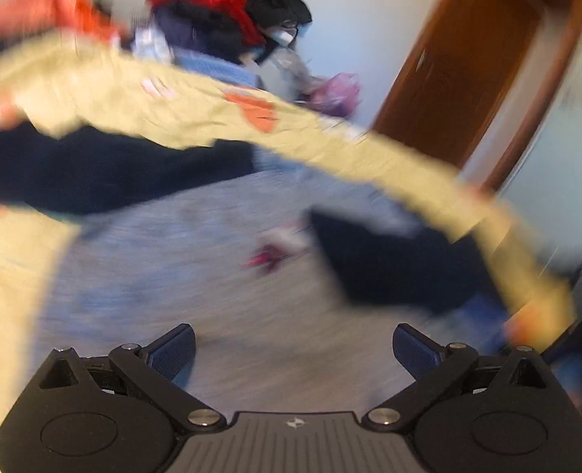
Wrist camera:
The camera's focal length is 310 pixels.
> Not the pixel distance, the real one: how far is the grey knit sweater near <201, 276> from the brown wooden door near <463, 83>?
A: 254.3 cm
B: 118.5 cm
A
> Is the grey knit sweater near <201, 276> more remote from the camera than the brown wooden door near <463, 83>?
A: Yes
B: No
B
> What's the spatial distance between the spot at <104, 217> and the spot at <458, 96>?
A: 71.7 cm
B: 135.4 cm
C: 255.5 cm
C
> Check if the spot at <458, 96> is closer to camera than the spot at <229, 80>.
A: No
B: Yes
A
> please estimate depth for the spot at <480, 62>
A: 178.5 cm
B: 280.5 cm
A
> Less than 10 cm from the camera: is that where the spot at <156, 200> is?
A: Yes
B: No
B
> I'd like to know which is nearer the camera: the spot at <104, 217> or the spot at <504, 165>.
A: the spot at <504, 165>
B: the spot at <104, 217>
B
